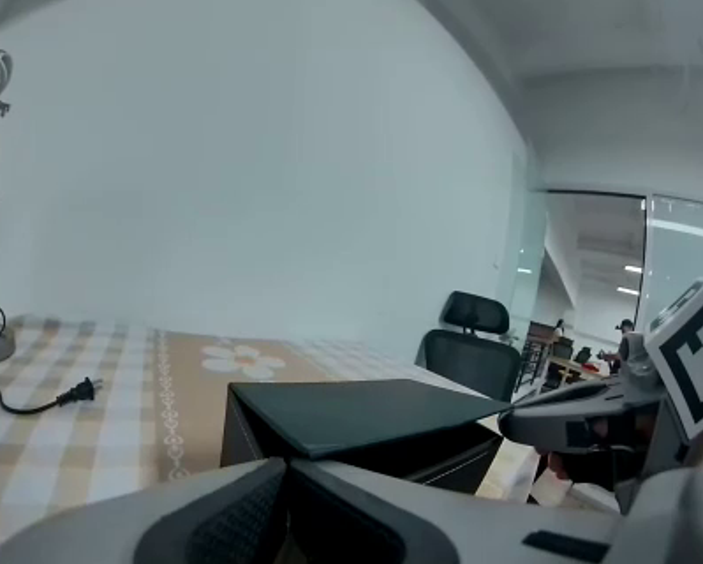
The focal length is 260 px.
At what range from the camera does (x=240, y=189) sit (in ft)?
2.009

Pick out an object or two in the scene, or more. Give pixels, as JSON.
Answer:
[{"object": "lid", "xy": [397, 409]}]

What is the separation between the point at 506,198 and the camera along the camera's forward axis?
175.3 cm

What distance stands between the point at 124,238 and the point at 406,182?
93.6 centimetres

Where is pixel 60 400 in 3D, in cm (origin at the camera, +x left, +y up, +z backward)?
(31.2, -12.0, -15.9)

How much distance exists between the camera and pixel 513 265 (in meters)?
1.874

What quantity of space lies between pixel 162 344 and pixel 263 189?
45.3cm

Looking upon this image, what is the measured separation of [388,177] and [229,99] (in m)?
0.572

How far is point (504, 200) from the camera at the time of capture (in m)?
1.729

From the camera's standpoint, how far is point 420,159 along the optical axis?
3.524 feet

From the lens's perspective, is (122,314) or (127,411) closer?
(127,411)

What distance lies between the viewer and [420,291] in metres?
1.157

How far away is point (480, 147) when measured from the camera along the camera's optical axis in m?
1.443

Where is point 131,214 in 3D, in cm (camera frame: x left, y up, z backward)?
(45.7, 16.9, -44.7)

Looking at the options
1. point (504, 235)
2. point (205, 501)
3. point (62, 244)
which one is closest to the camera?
point (205, 501)

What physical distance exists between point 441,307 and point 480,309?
0.782ft

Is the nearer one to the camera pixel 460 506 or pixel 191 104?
pixel 460 506

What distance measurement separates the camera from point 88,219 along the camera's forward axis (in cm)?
38.5
